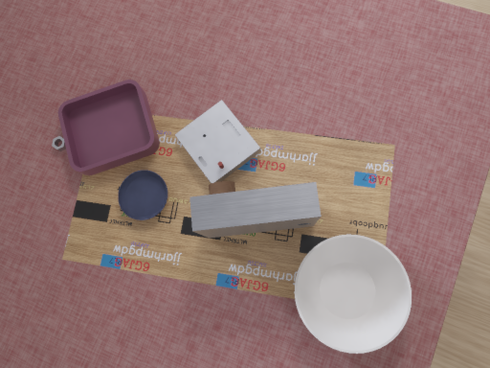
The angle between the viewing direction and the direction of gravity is 13°.
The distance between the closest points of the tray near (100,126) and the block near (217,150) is 1.5 inches.
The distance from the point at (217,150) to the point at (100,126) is 10.1 inches.
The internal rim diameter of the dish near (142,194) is 3.8 inches.
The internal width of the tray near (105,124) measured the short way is 5.5 inches.
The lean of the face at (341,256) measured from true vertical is 42°.
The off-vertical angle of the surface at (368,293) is 90°.
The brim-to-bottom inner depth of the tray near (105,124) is 1.1 inches.
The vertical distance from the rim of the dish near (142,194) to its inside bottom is 0.5 inches.
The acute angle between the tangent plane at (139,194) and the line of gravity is 90°.
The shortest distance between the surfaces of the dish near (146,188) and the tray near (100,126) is 1.1 inches.
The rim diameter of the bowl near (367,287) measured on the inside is 7.3 inches.
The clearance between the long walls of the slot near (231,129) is 0.6 inches.
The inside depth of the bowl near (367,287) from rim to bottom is 2.0 inches.
